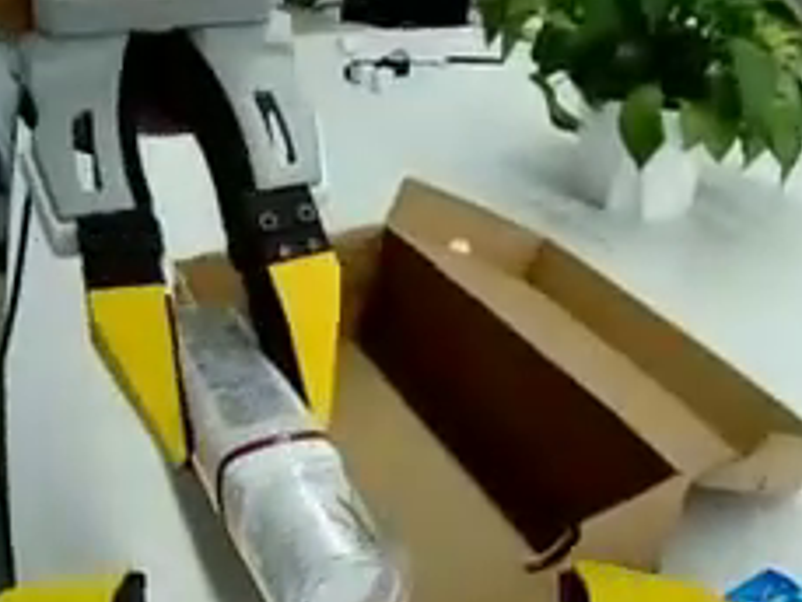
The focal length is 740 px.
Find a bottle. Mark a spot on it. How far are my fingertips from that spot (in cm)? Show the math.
Where the fingertips would meet: pixel (412, 554), depth ≈ 12.8 cm
Bottle: pixel (327, 572), depth ≈ 12.8 cm
Ahead = object depth - fingertip depth = 12.8 - 12.8 = 0.0 cm
Right of the fingertips ≈ -1.6 cm
Down from the fingertips ≈ 0.4 cm
Distance = sqrt(ahead^2 + right^2 + down^2) = sqrt(0.0^2 + (-1.6)^2 + 0.4^2) = 1.6 cm
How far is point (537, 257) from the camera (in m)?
0.589
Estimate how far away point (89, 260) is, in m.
0.184
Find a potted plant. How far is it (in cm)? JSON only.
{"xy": [684, 57], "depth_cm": 63.3}
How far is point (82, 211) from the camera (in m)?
0.188
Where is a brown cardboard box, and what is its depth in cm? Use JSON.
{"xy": [530, 425], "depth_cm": 37.9}
